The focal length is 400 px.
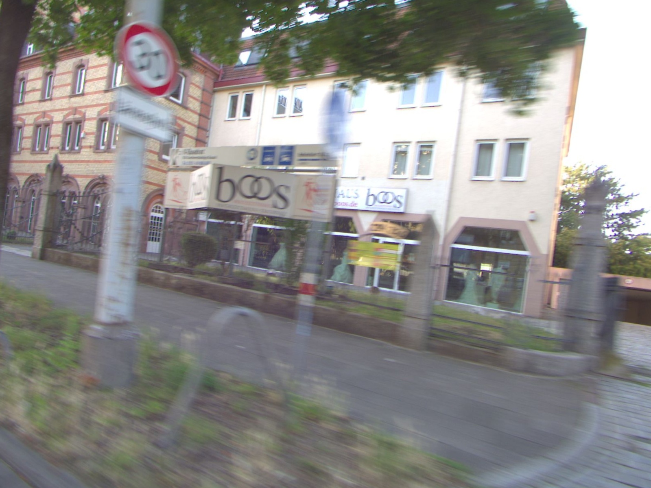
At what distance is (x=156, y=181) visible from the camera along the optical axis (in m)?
20.8

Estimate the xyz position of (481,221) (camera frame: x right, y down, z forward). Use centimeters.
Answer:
(614, -83, 1628)

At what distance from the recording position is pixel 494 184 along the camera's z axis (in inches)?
637

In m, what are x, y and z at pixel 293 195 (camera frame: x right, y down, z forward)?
(-0.74, -1.07, 9.32)

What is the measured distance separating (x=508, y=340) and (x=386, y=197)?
12156 mm

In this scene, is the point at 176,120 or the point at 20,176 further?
the point at 20,176

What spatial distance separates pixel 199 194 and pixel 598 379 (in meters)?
8.70

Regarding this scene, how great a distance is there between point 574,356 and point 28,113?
31100 millimetres

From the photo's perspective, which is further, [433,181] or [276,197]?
[433,181]

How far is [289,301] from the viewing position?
24.3ft

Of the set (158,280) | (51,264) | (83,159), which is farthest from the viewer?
(83,159)

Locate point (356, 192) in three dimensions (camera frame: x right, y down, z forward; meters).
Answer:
(1.43, -2.27, 18.77)

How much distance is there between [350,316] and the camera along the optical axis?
6.78 meters

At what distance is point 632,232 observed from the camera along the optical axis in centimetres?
3964

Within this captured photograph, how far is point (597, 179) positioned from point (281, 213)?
594 centimetres

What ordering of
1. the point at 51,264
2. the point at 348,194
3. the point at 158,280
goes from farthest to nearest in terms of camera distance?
1. the point at 348,194
2. the point at 51,264
3. the point at 158,280

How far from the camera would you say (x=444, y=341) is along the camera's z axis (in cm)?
607

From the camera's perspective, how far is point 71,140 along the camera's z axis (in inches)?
878

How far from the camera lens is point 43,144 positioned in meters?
24.0

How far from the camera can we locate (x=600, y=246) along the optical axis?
6149mm

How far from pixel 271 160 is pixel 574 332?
6.97m

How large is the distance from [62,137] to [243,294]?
70.0ft
